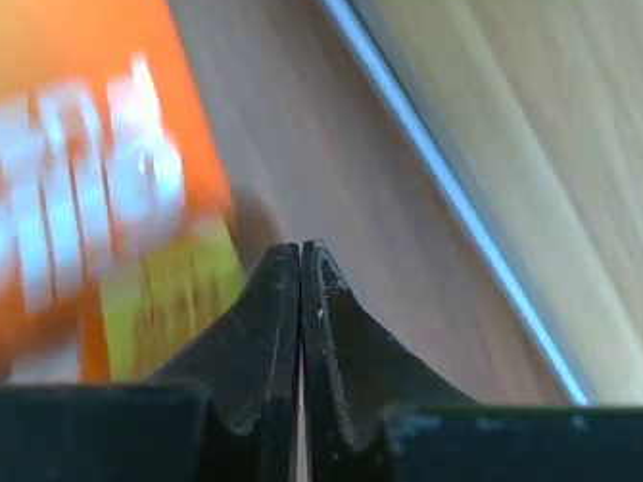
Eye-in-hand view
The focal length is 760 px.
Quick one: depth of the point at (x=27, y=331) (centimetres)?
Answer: 12.5 centimetres
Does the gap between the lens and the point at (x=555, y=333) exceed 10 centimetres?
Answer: yes
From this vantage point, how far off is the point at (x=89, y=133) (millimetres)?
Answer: 121 millimetres
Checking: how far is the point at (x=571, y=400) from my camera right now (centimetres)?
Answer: 3.4 centimetres
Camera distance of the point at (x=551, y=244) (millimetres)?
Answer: 194 millimetres
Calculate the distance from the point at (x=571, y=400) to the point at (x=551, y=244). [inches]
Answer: 6.6 inches
